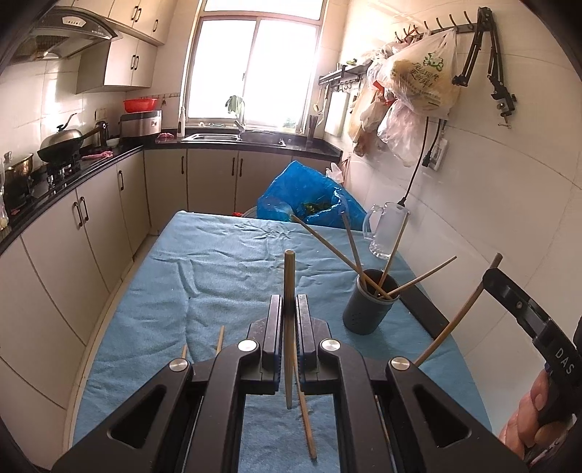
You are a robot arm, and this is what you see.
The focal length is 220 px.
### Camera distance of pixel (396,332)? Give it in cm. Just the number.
39.4

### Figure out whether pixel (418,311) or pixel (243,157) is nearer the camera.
pixel (418,311)

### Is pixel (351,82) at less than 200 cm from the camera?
Yes

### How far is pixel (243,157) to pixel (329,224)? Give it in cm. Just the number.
95.4

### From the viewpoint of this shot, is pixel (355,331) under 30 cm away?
No

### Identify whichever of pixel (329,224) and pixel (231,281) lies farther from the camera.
pixel (329,224)

